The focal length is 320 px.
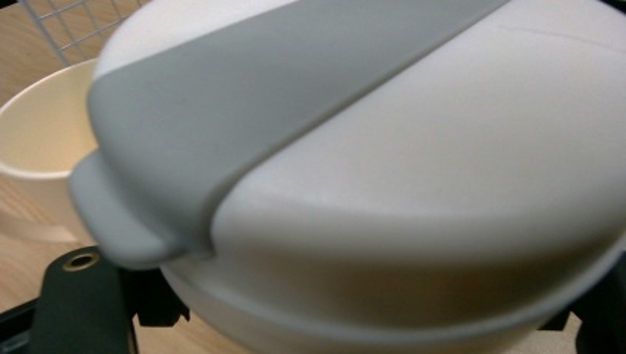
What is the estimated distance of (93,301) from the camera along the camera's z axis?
6.3 centimetres

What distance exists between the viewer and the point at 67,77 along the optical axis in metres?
0.145

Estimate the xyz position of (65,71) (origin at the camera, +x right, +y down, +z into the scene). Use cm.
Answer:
(-11.1, -4.8, 14.4)

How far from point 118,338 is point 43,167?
0.119 m

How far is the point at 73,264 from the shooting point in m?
0.073

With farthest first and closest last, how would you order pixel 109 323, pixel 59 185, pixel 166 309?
pixel 59 185 > pixel 166 309 > pixel 109 323

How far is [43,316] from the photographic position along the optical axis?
60mm

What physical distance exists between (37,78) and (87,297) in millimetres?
364

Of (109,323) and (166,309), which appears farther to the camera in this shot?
(166,309)

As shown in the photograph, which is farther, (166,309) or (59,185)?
(59,185)

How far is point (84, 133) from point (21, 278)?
10.0 cm

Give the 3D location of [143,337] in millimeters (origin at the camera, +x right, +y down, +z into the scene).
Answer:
(-82, 78, 155)

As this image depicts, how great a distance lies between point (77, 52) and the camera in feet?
1.143

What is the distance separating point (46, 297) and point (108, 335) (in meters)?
0.019

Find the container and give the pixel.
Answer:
(412, 170)

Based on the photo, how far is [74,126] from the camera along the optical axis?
0.151 meters

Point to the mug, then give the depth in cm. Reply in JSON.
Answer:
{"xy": [37, 161], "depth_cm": 13.4}

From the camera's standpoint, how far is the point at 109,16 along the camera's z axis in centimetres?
40.1

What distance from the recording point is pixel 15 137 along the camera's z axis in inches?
4.97
